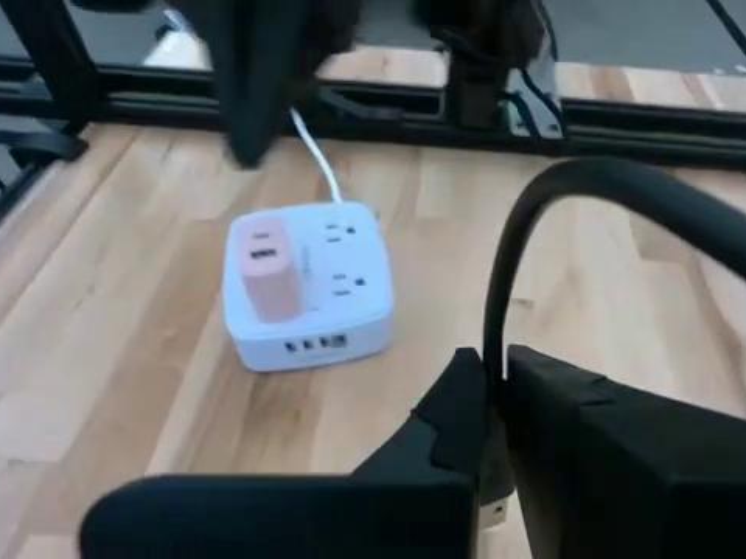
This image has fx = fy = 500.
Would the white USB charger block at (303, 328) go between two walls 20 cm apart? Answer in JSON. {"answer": true}
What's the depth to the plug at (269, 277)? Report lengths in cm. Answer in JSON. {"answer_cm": 26.0}
